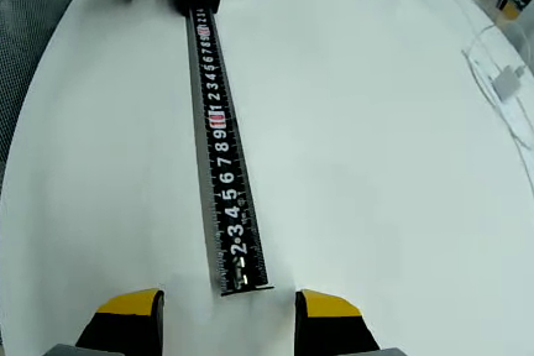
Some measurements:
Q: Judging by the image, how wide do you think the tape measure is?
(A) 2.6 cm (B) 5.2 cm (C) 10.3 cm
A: A
